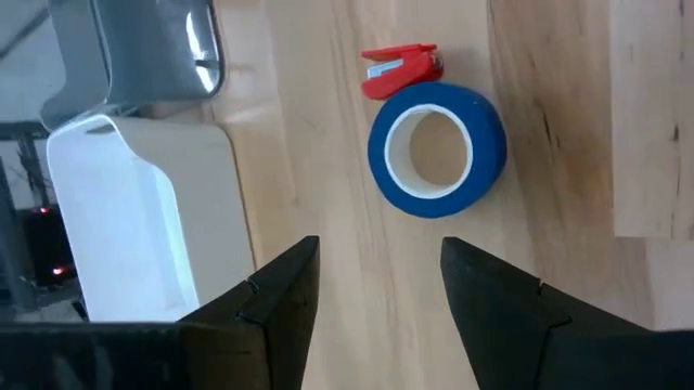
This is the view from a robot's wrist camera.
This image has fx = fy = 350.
<question>I want the one farther from the camera, the spot at (511, 191) or the spot at (262, 92).</question>
<answer>spot at (262, 92)</answer>
<question>I want the one farther from the camera, the spot at (439, 246) or the spot at (565, 286).</question>
<answer>spot at (439, 246)</answer>
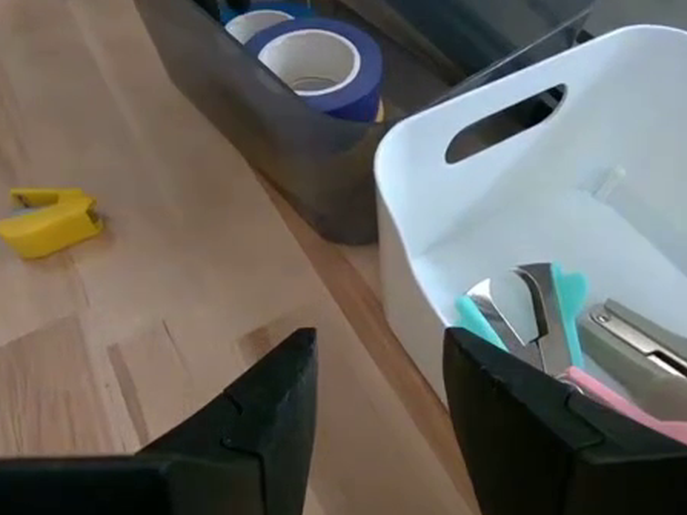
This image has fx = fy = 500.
<question>I want the one farther from the camera, the spot at (434, 494) or the spot at (255, 288).</question>
<answer>spot at (255, 288)</answer>
<question>I want the one farther from the camera, the spot at (308, 82) or the spot at (66, 426).</question>
<answer>spot at (308, 82)</answer>
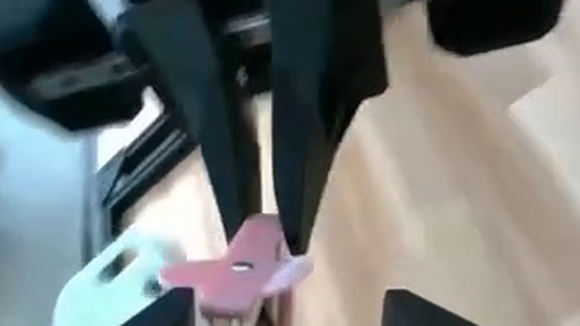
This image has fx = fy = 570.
<question>I want the one farther from the camera, the spot at (171, 187) or the spot at (513, 222).</question>
<answer>spot at (171, 187)</answer>
<question>I want the one farther from the camera, the spot at (376, 34) or the spot at (473, 16).</question>
<answer>spot at (473, 16)</answer>
